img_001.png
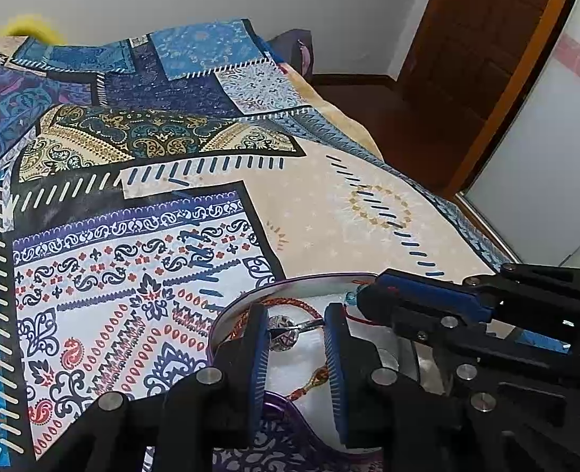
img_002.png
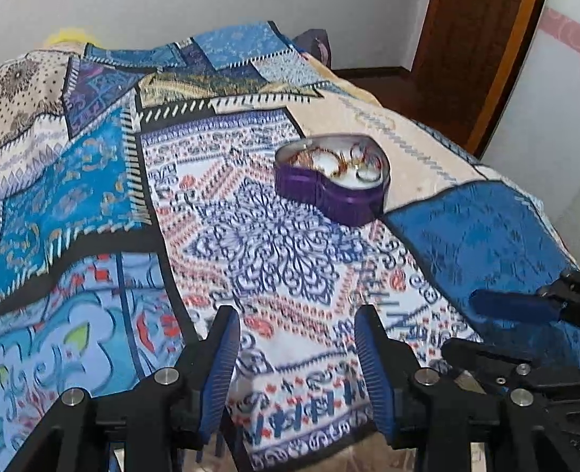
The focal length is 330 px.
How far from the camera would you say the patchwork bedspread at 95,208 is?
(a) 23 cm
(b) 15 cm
(a) 23 cm
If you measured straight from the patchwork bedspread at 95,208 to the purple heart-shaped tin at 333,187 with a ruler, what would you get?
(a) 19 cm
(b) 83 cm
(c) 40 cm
(a) 19 cm
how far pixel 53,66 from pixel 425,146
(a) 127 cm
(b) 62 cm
(b) 62 cm
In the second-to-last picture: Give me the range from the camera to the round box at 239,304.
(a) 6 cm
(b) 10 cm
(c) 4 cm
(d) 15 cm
(d) 15 cm
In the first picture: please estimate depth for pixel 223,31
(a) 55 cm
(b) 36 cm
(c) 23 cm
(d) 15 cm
(a) 55 cm
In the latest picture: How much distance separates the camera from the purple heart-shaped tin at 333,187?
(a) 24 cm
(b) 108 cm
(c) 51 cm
(a) 24 cm
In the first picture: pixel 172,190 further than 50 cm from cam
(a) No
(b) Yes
(a) No
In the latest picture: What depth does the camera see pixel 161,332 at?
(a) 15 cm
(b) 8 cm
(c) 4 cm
(a) 15 cm
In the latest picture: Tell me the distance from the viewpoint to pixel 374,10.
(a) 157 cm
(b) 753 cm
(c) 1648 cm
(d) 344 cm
(a) 157 cm
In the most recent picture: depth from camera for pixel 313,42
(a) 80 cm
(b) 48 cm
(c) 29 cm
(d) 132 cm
(d) 132 cm
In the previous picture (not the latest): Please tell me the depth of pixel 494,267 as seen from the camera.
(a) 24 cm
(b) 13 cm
(a) 24 cm
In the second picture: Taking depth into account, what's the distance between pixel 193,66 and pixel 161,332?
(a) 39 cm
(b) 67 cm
(b) 67 cm
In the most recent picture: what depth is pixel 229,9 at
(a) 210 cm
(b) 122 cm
(b) 122 cm
